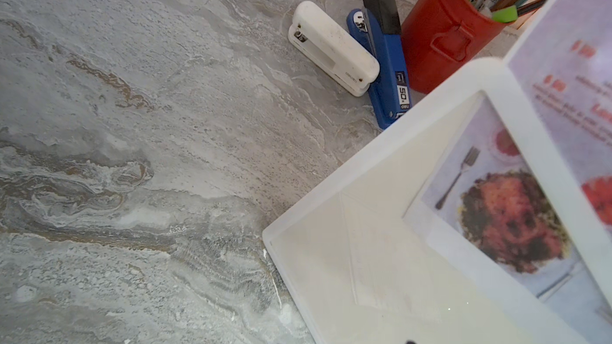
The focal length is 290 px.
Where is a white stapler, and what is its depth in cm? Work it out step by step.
Position in the image: (319, 37)
Endpoints: (293, 15), (371, 81)
Apparent size = √((371 − 293)² + (81 − 15)²) = 102 px
Real size ≈ 9.9 cm
Depth = focal length × real size ÷ apparent size = 290 × 9.9 ÷ 102 = 28.1 cm
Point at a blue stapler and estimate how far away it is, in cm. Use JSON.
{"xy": [374, 28], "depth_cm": 32.5}
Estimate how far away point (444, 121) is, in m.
0.115
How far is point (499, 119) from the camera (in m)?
0.101
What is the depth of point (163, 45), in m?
0.274
